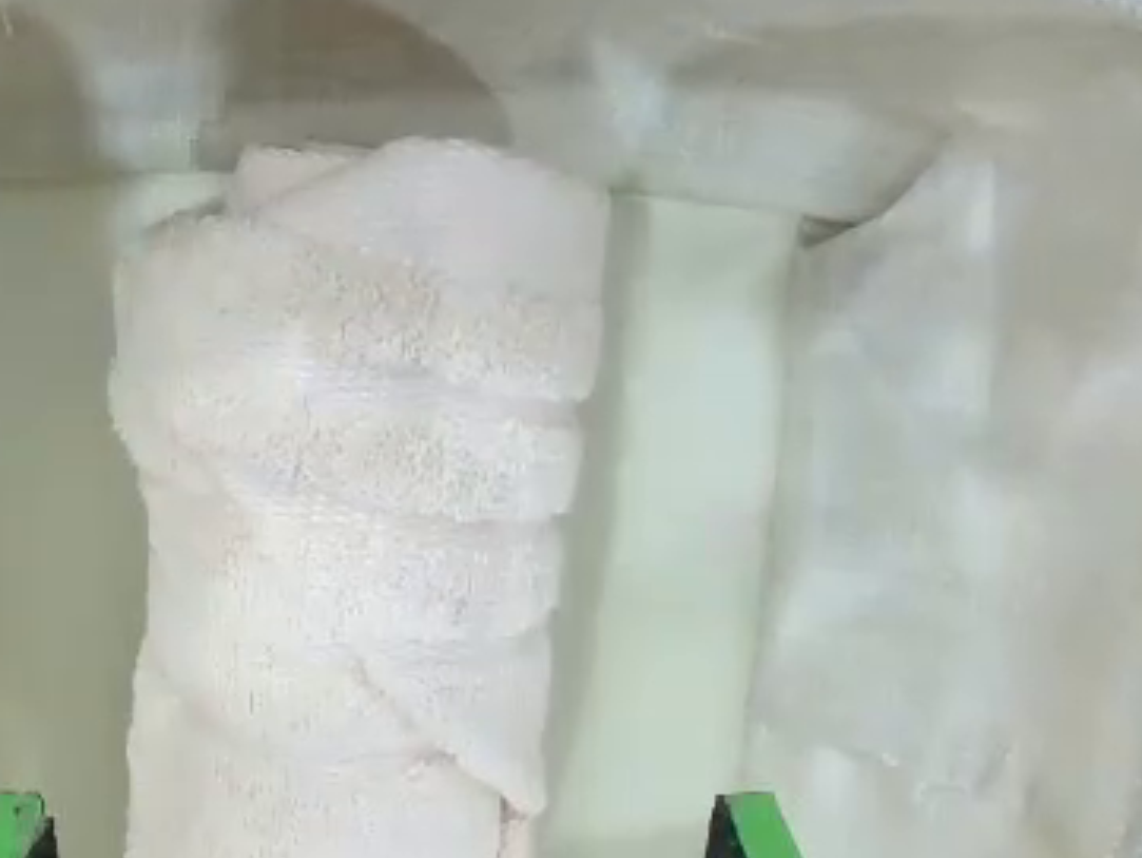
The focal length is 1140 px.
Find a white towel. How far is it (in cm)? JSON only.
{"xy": [355, 349], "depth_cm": 15.1}
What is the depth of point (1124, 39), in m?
0.115
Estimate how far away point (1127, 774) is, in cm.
16.2
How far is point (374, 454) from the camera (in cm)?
15.6
